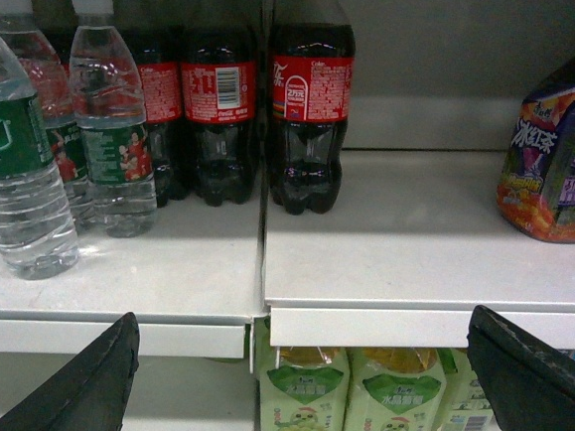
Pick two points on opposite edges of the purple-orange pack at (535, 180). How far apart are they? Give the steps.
Real size ≈ 14.3 cm
Edge pixels: (535, 89), (535, 238)
Size in the image = 238 - 89 = 149 px
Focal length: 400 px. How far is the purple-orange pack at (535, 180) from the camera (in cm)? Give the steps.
Depth = focal length * real size / size in the image = 400 * 14.3 / 149 = 38.4 cm
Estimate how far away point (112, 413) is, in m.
0.085
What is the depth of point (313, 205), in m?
0.430
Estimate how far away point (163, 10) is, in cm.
46.6
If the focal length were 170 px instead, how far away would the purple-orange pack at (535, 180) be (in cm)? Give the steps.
Depth = focal length * real size / size in the image = 170 * 14.3 / 149 = 16.3 cm
